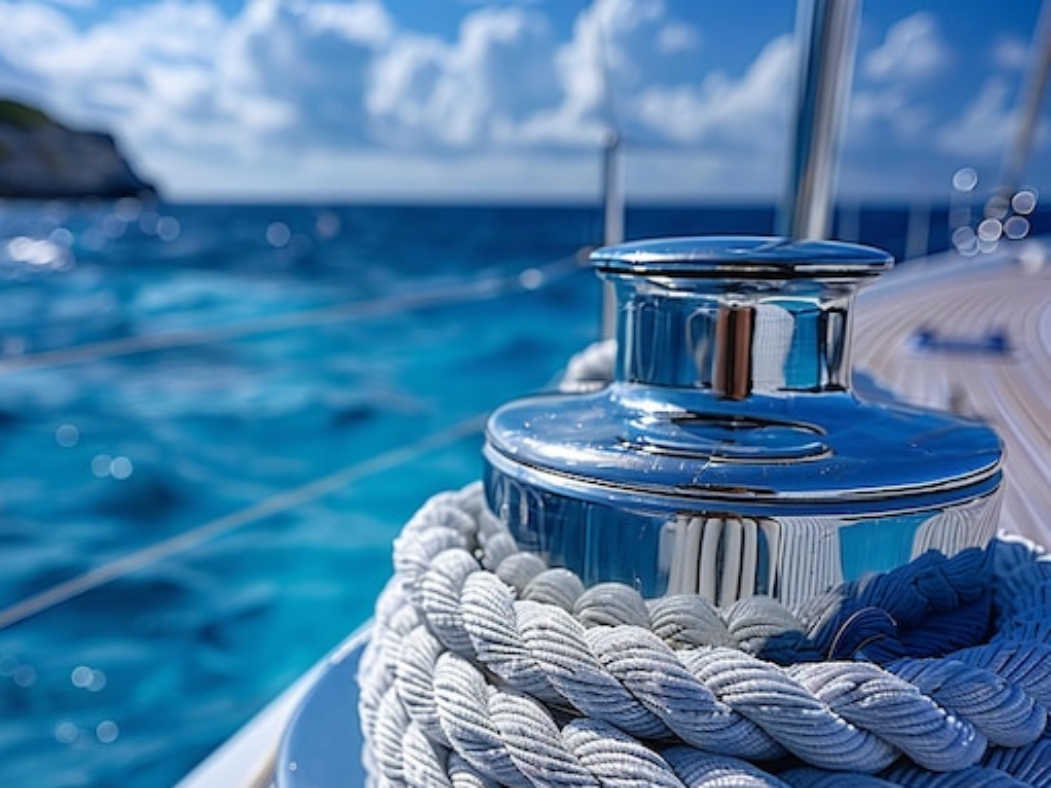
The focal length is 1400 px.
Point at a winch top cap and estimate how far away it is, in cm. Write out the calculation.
Position in the image: (743, 258)
Edge pixels: (591, 258), (893, 260)
Span in pixels = sqrt((893 - 591)^2 + (260 - 258)^2) = 302 px
Physical span: about 9.0 cm
Distance = focal length * physical span / span in pixels = 1400 * 9.0 / 302 = 41.7 cm
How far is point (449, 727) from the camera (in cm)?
38.9
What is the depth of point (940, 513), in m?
0.398
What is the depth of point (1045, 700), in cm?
36.9
